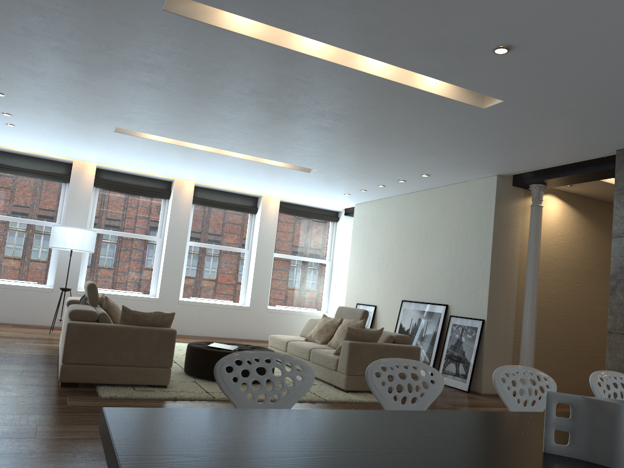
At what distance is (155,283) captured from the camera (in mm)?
10669

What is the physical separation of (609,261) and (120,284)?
28.1 ft

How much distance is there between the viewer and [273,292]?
38.4ft

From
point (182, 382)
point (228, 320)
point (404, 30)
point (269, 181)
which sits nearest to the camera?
point (404, 30)

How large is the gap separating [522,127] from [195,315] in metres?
7.29

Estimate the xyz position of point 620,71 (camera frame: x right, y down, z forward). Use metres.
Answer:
(2.33, -1.23, 4.08)

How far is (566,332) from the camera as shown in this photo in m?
7.93

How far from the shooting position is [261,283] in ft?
36.9

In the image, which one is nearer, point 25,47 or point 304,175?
point 25,47

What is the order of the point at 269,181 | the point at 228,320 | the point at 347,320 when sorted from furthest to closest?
the point at 228,320 > the point at 269,181 > the point at 347,320

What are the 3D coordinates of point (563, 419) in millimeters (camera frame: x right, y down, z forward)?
(690, 508, 1481)

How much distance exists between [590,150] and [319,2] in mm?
3950

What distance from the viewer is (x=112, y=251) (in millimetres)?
10366

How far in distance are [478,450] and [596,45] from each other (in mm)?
3340

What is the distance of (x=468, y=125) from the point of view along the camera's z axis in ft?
18.5

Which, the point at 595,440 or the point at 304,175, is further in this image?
the point at 304,175

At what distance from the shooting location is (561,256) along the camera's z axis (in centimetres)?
797

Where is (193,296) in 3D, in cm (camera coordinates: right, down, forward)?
(-241, 127, 1097)

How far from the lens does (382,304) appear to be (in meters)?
9.67

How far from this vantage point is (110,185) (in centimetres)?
1030

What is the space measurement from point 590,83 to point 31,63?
504 centimetres

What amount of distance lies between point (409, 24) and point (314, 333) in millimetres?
5001

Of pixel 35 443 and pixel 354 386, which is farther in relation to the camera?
pixel 354 386
